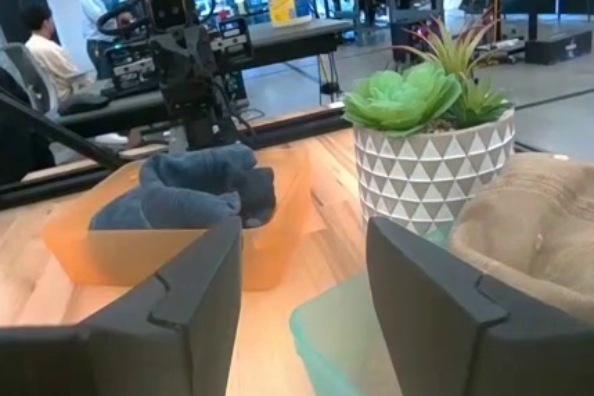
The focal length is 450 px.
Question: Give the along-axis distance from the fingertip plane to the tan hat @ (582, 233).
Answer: About 121 mm along the axis.

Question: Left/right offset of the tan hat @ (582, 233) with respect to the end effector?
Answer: Something like 163 mm right.

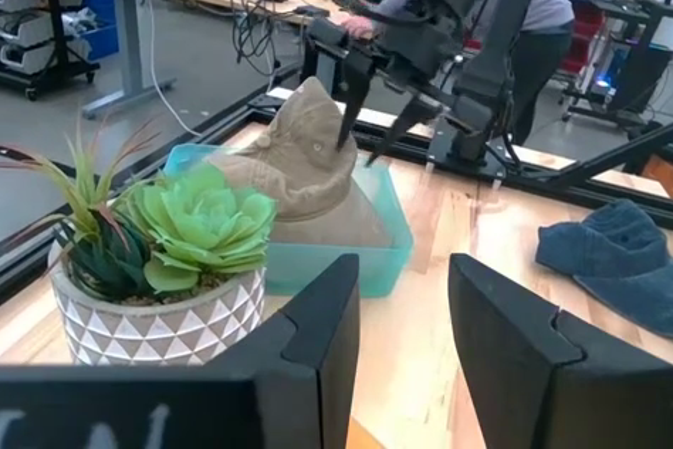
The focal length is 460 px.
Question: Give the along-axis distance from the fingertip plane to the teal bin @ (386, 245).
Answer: About 324 mm along the axis.

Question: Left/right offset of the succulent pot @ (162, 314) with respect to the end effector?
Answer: Something like 123 mm left.

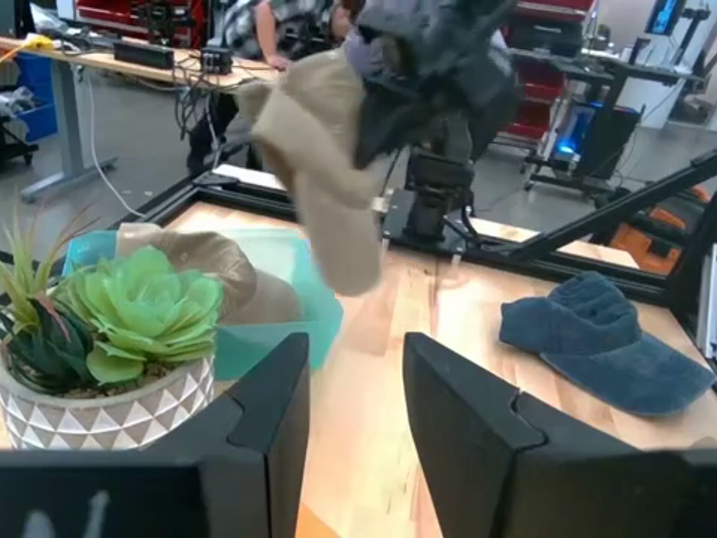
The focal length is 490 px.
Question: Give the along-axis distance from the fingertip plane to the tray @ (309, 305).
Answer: About 338 mm along the axis.

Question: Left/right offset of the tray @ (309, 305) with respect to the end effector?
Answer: Something like 16 mm left.

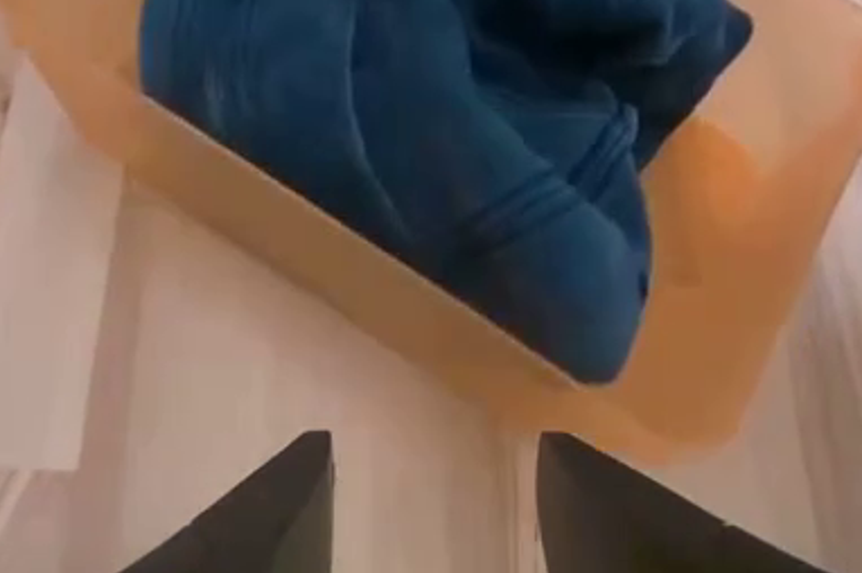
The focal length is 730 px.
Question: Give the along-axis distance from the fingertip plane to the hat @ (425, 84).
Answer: About 127 mm along the axis.

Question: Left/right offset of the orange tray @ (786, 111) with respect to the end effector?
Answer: Something like 165 mm right.

